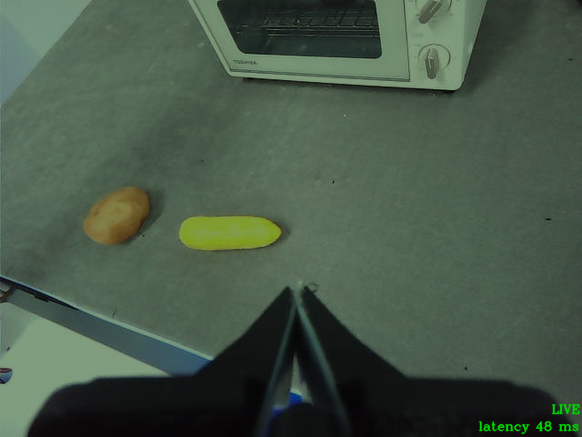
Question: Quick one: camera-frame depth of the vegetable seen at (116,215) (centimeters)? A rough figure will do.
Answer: 55 centimeters

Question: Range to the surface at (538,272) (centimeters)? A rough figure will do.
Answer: 42 centimeters

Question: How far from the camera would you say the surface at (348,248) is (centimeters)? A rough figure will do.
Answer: 49 centimeters

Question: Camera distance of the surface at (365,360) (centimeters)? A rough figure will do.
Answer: 9 centimeters

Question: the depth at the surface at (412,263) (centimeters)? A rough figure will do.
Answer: 46 centimeters

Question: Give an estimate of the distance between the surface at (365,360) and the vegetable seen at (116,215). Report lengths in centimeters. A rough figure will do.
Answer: 53 centimeters

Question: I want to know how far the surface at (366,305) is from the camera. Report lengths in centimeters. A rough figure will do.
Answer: 45 centimeters

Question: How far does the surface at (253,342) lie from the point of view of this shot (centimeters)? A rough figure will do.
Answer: 9 centimeters

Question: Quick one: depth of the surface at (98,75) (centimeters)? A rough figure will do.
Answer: 83 centimeters

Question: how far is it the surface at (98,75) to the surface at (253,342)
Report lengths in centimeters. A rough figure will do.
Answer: 89 centimeters

